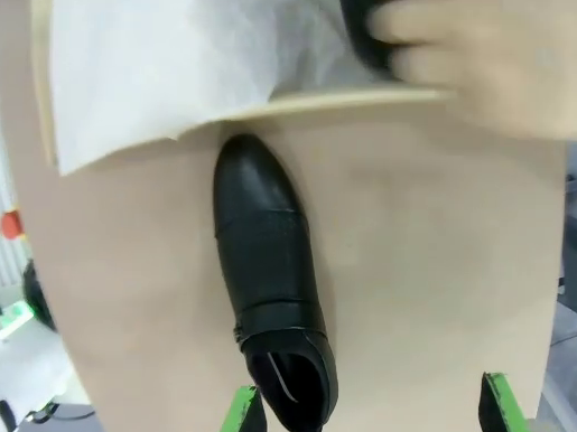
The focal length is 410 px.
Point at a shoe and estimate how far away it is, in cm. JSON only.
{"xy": [260, 218], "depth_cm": 32.2}
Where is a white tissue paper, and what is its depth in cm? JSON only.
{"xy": [148, 67], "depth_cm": 21.8}
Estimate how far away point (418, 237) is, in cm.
37.9
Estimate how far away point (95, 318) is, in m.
0.420
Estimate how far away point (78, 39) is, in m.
0.250
